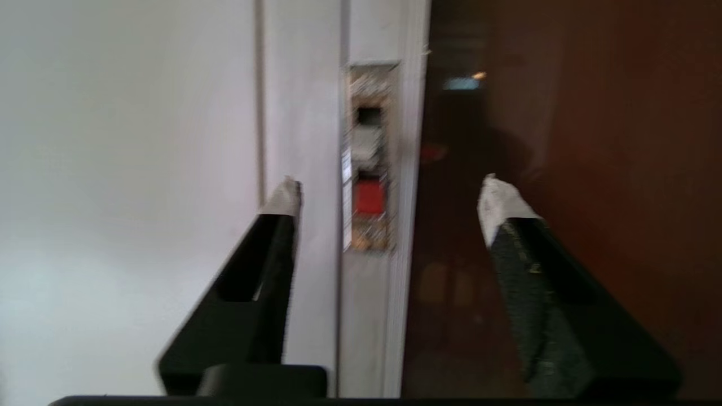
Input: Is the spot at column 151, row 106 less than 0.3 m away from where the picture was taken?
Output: no
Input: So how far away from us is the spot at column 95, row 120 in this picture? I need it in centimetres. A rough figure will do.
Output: Around 44 cm.
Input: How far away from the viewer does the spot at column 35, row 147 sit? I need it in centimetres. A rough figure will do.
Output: Estimated at 47 cm.
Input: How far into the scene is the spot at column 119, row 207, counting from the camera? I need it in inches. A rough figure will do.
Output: Looks like 18 in.
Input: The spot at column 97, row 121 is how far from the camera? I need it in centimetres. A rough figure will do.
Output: Maybe 44 cm.
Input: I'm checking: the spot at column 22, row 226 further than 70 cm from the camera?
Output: no
